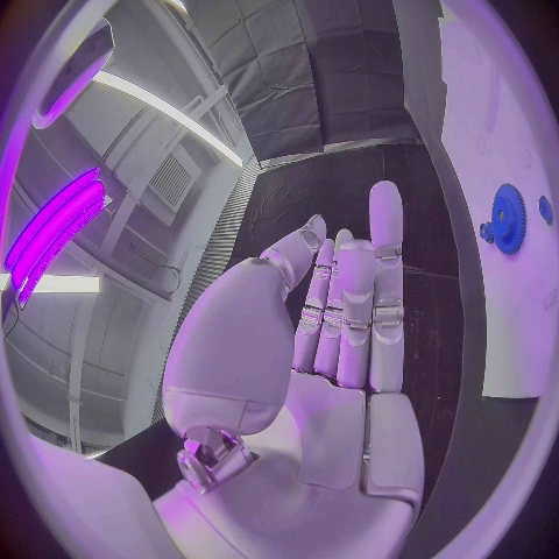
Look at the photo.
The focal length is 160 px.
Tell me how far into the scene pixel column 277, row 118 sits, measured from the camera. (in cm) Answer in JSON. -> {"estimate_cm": 86.9}
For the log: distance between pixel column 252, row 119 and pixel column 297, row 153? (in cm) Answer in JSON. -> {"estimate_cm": 39.8}
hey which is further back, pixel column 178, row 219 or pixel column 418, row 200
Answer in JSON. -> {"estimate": "pixel column 178, row 219"}
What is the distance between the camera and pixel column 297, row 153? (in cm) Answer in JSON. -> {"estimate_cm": 104.2}
